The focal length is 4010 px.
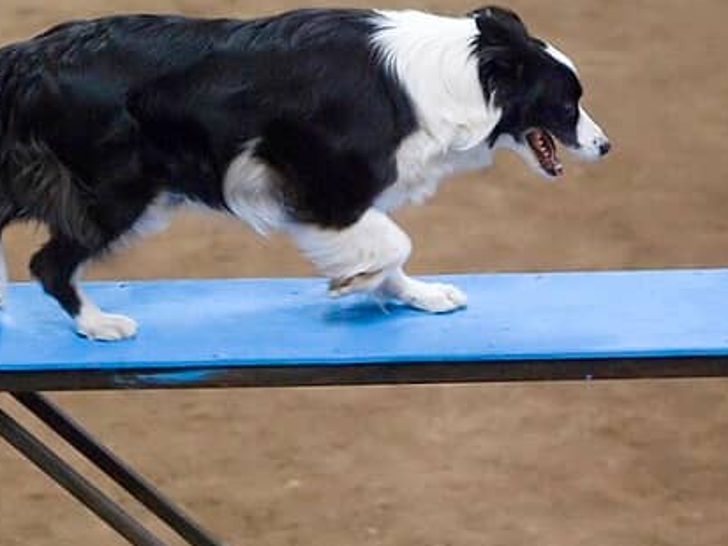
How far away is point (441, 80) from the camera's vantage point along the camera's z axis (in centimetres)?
533

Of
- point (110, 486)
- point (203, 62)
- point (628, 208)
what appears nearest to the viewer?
point (203, 62)

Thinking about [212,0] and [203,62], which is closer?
[203,62]

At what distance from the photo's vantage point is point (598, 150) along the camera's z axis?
5573mm

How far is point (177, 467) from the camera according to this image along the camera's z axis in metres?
8.20

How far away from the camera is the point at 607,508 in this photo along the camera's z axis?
7.99 m

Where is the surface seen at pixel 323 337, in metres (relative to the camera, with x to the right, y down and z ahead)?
(-0.06, 0.09, 5.47)

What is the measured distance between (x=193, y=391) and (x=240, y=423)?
206 mm

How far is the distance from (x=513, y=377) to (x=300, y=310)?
456mm

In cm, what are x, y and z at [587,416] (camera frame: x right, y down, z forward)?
(48, 31, 852)

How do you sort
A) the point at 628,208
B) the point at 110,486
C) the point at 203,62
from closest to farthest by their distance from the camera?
the point at 203,62
the point at 110,486
the point at 628,208

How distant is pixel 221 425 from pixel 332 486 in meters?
0.43

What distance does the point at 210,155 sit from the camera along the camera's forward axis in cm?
535

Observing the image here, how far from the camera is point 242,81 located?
5.30 metres

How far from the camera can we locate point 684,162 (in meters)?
10.2

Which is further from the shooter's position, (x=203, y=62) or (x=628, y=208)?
(x=628, y=208)

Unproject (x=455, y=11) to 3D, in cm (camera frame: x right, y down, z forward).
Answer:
(26, -75, 1152)

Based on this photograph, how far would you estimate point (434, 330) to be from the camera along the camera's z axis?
5543 millimetres

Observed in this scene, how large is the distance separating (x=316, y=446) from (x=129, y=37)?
306 cm

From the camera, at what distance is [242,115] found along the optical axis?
5301 millimetres

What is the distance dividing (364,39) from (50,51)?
42 centimetres

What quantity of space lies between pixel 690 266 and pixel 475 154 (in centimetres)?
392
